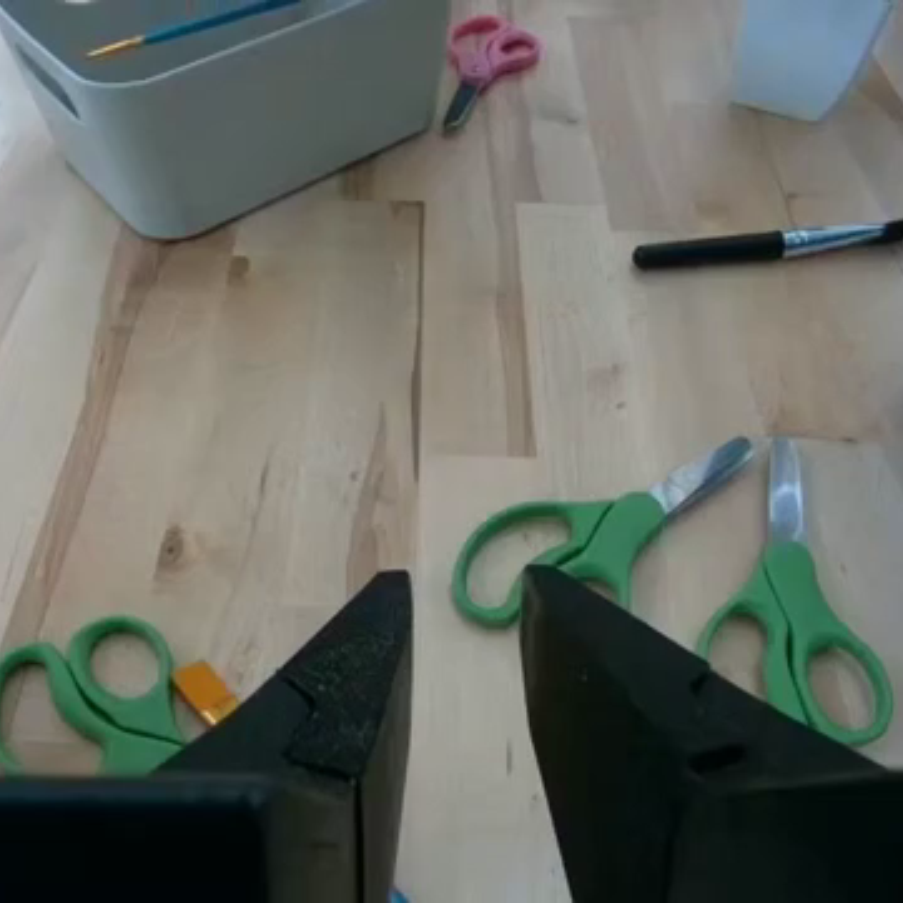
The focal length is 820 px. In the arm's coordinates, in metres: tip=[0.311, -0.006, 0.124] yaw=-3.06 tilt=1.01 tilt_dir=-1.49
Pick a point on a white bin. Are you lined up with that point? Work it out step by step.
White bin: at (199, 124)
Where the gripper would land, going straight down: (435, 844)
Gap right in the image ≈ -0.090 m
Gap up in the image ≈ 0.261 m
Image right, in the arm's axes = (cos(yaw), sin(yaw)) = (cos(-3.06), sin(-3.06)) = (-0.997, -0.082)
Image up, in the arm's axes = (-sin(yaw), cos(yaw)) = (0.082, -0.997)
Move = gap right × image right + gap up × image up = -0.090 × (-0.997, -0.082) + 0.261 × (0.082, -0.997) = (0.111, -0.253) m
New position = tip + move = (0.311, -0.006) + (0.111, -0.253) = (0.422, -0.259) m
Length of the move = √(0.111² + (-0.253)²) = 0.276 m
Lined up (within 0.02 m)? 0.276 ≥ 0.02, so no
